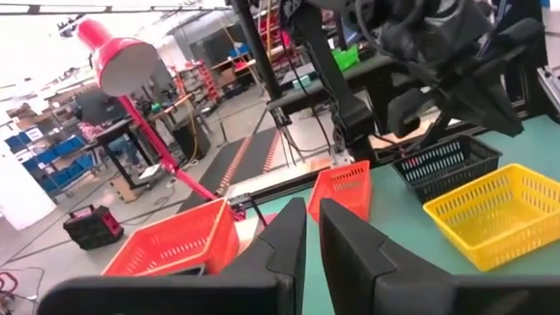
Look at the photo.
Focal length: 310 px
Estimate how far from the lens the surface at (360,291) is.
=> Roughly 6.4 centimetres from the viewpoint.
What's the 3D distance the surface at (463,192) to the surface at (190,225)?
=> I'd say 39.7 centimetres.
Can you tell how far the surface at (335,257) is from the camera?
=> Looks like 7.9 centimetres.
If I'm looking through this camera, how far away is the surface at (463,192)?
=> 45.7 centimetres.
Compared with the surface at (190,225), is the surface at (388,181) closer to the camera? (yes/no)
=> no
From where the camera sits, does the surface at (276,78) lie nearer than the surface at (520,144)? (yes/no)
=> no
